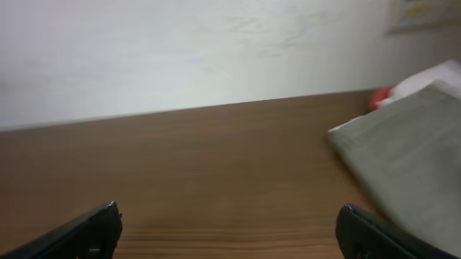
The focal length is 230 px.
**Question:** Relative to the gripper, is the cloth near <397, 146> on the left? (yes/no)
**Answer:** no

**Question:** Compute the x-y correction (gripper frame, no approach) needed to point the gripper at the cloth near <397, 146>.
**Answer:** right: 0.245 metres / down: 0.093 metres

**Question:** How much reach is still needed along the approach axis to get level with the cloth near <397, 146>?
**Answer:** 0.226 metres

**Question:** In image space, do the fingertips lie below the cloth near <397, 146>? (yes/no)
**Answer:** yes

